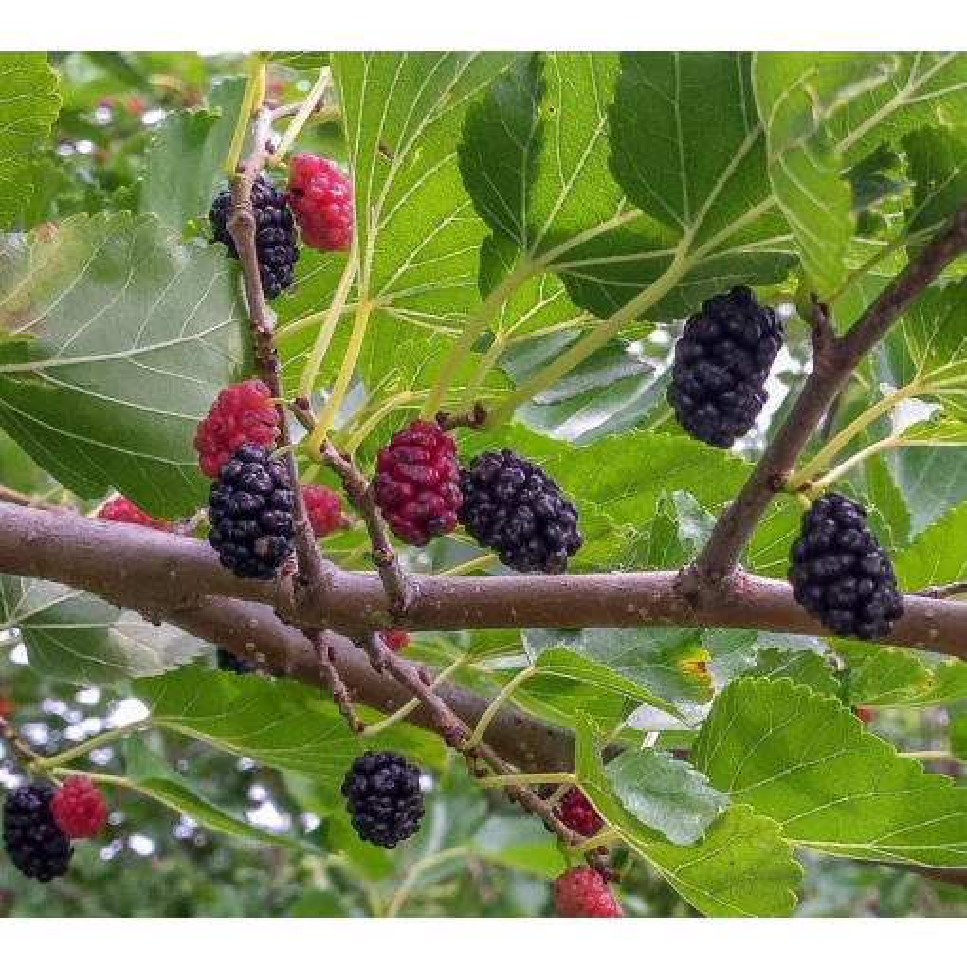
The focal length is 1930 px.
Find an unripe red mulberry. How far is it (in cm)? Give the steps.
Position in the image: (419, 482)
Edge pixels: (418, 419), (419, 547)
Size in the image = √((419 - 418)² + (547 - 419)²) = 128 px
Actual size ≈ 2.1 cm
Depth = focal length × actual size / size in the image = 1930 × 2.1 / 128 = 31.7 cm
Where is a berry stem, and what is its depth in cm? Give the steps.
Position in the image: (264, 346)
Edge pixels: (253, 65), (310, 588)
Size in the image = √((310 - 253)² + (588 - 65)²) = 526 px
Actual size ≈ 9.5 cm
Depth = focal length × actual size / size in the image = 1930 × 9.5 / 526 = 34.9 cm
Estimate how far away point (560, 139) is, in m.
0.318
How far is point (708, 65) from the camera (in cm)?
28.9
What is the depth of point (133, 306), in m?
0.372
